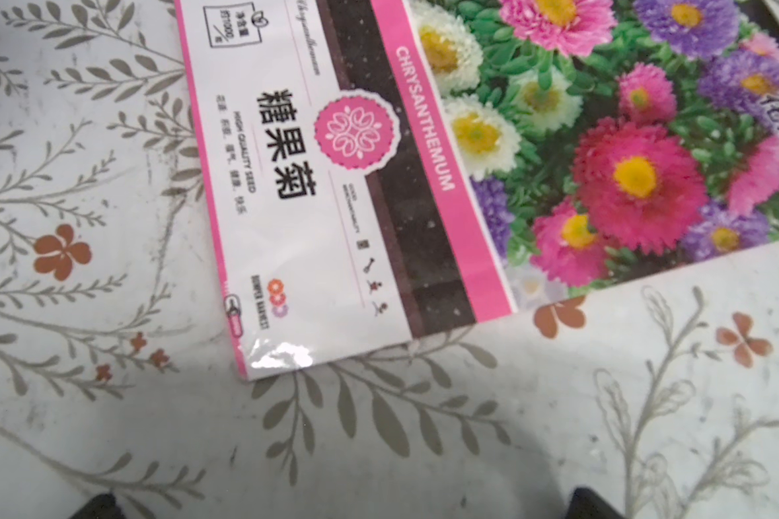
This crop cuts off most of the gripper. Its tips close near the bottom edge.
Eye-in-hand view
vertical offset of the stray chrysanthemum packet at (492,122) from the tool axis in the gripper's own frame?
Up: 0.066 meters.
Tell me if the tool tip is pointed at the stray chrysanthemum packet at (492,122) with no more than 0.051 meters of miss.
No.
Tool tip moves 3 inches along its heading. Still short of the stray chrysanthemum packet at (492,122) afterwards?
No.
